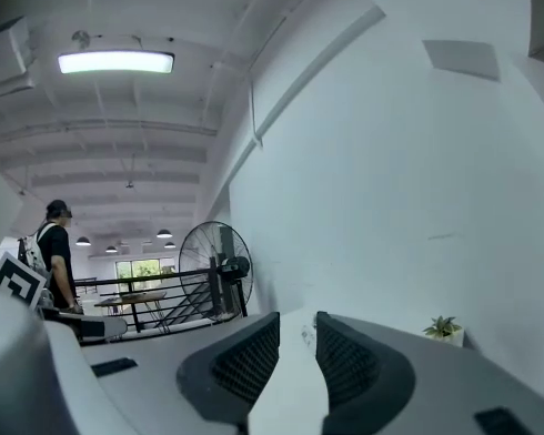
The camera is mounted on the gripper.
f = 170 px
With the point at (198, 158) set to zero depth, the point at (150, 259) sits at 152 centimeters.
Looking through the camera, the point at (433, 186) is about 36 centimeters away.
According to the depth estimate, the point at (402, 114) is 44 centimeters from the camera.
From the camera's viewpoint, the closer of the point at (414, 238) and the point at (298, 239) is the point at (414, 238).
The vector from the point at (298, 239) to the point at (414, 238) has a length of 62 centimeters.
